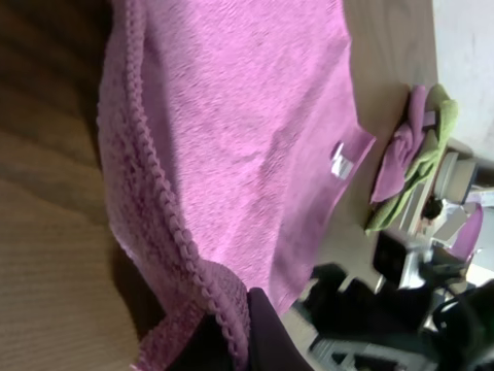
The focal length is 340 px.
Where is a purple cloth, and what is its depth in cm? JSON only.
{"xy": [406, 142], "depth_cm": 50.7}
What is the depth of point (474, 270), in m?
2.40
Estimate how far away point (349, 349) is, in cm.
23.7
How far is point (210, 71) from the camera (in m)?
0.16
